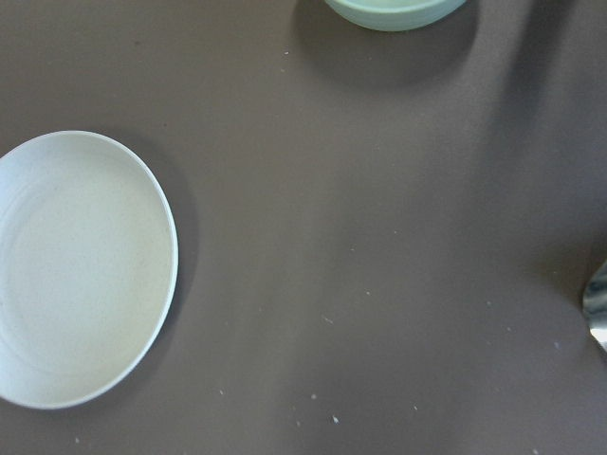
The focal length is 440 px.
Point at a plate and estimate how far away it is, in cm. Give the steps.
Pixel: (89, 234)
Edge pixels: (88, 132), (88, 399)
Apparent size = 399 - 132 = 267 px
Actual size ~ 19.3 cm
Distance from the camera = focal length * actual size / apparent size = 440 * 19.3 / 267 = 31.8 cm
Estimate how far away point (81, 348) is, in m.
0.33
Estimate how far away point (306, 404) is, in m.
0.29
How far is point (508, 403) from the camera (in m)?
0.26
